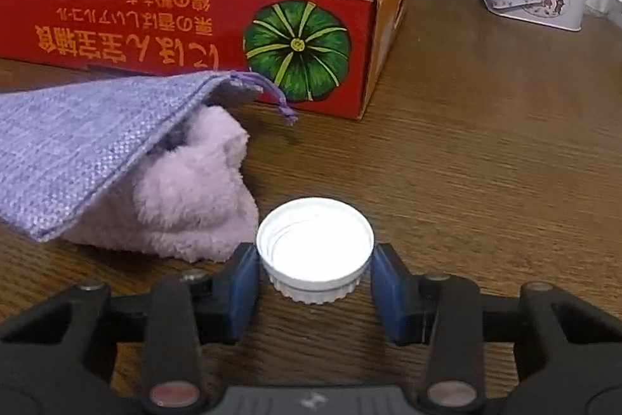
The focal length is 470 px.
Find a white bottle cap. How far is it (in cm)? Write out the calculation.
Location: (315, 248)
Edge pixels: (258, 250), (372, 250)
Size in the image = 372 - 258 = 114 px
Actual size ≈ 3.2 cm
Depth = focal length × actual size / size in the image = 470 × 3.2 / 114 = 13.2 cm
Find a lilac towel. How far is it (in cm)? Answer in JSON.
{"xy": [194, 194], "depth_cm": 14.6}
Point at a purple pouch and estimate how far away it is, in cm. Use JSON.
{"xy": [73, 140], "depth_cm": 13.4}
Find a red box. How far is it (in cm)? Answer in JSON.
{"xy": [181, 32], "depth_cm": 26.2}
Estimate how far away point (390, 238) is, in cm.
19.2
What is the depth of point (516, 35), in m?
0.401
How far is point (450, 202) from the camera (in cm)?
21.1
